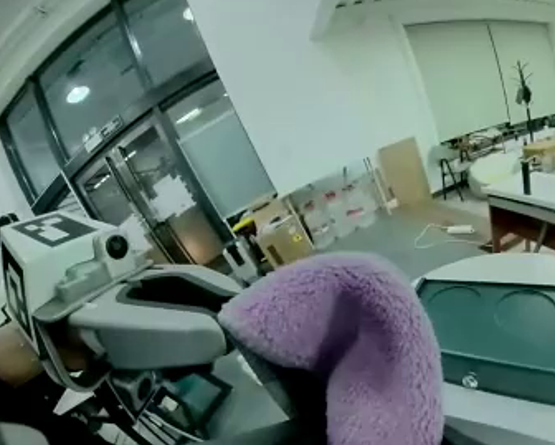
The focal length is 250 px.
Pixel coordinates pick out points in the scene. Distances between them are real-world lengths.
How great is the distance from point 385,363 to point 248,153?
3.665 m

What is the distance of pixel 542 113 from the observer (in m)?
2.930

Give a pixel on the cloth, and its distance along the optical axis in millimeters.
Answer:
[377, 361], 60 millimeters

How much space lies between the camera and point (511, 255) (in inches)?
14.25

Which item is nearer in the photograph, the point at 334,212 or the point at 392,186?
the point at 334,212

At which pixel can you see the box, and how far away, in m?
(499, 333), 0.186 m

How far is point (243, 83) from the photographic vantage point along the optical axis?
3.174 meters

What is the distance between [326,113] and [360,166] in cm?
84.7

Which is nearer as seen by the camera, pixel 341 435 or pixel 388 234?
pixel 341 435

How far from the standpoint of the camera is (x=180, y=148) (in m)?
3.643

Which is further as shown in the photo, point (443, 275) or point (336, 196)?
point (336, 196)

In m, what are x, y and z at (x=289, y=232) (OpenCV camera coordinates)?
(0.131, 0.106, 2.828)

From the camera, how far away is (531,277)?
28.4 cm

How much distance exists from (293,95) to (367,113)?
967mm

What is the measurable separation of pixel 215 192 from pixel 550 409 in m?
3.835

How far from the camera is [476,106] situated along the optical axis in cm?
322.3

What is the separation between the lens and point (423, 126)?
3210mm

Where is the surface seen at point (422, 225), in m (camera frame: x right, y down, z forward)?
(1.384, -0.024, 2.196)

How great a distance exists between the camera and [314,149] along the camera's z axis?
3.283m
